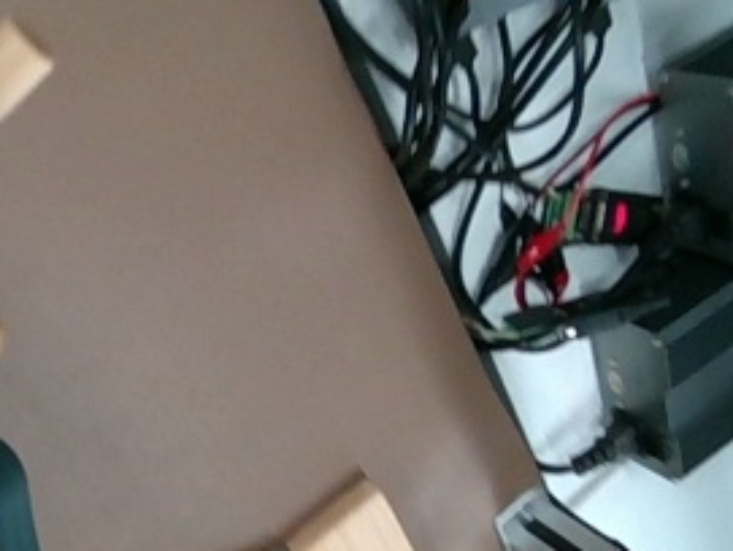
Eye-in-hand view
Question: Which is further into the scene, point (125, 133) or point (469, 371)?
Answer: point (469, 371)

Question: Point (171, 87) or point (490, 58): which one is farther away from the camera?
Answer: point (490, 58)

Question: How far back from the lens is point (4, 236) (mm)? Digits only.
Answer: 434

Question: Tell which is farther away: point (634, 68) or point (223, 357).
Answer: point (634, 68)

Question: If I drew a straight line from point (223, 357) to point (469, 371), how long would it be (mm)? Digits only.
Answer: 165

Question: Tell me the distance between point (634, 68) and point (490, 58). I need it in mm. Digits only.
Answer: 114

